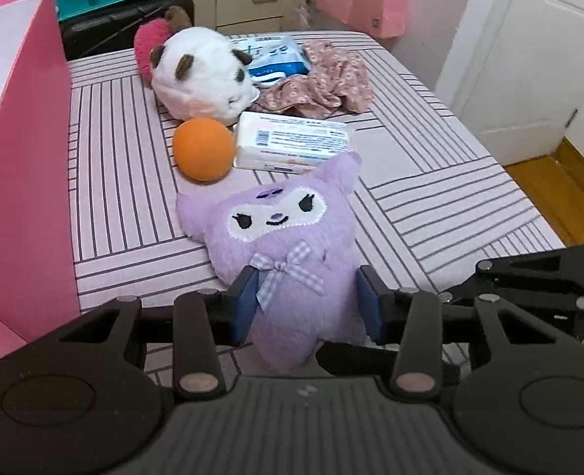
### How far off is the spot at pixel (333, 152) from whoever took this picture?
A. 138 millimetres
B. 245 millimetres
B

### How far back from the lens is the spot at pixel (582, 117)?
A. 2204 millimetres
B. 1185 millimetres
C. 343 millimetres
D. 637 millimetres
B

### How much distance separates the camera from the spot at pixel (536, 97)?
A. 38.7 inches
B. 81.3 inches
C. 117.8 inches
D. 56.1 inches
A

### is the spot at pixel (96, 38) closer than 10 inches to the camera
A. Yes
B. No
B

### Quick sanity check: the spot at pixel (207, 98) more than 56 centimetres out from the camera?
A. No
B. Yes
A

